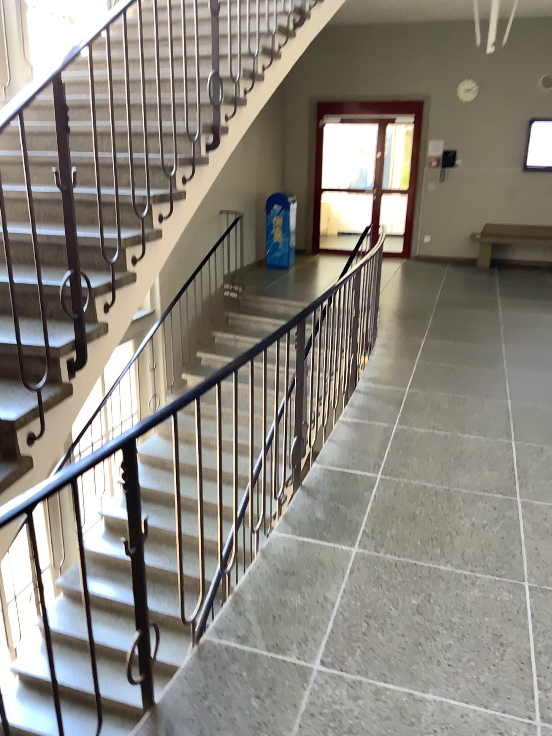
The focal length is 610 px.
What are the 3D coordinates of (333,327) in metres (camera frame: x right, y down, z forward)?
(0.33, -0.18, 3.47)

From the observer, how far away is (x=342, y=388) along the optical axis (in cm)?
375

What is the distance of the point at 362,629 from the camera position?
219cm

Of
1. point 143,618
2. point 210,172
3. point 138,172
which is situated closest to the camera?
point 143,618

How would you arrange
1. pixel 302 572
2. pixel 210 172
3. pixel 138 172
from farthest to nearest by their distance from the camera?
pixel 210 172
pixel 138 172
pixel 302 572

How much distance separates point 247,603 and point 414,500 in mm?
1082

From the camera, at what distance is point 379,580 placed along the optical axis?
244cm

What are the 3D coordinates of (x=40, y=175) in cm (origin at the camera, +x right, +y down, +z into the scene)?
(-117, -92, 305)

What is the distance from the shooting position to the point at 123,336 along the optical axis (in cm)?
272

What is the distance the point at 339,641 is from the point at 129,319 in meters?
1.59

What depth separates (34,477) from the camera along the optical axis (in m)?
2.14

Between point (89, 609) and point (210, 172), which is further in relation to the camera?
point (210, 172)

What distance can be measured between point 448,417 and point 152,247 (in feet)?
7.29

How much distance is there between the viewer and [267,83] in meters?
4.09

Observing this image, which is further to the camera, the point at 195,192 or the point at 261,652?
the point at 195,192

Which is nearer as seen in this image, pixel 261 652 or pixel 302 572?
pixel 261 652

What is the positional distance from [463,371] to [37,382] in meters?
3.65

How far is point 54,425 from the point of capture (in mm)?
2246

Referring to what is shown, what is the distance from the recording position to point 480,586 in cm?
241

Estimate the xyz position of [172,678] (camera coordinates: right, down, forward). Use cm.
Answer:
(-33, 102, 195)

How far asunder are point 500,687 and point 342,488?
1.28m

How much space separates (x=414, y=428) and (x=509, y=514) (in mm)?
1016

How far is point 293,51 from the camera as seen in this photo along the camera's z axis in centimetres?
442
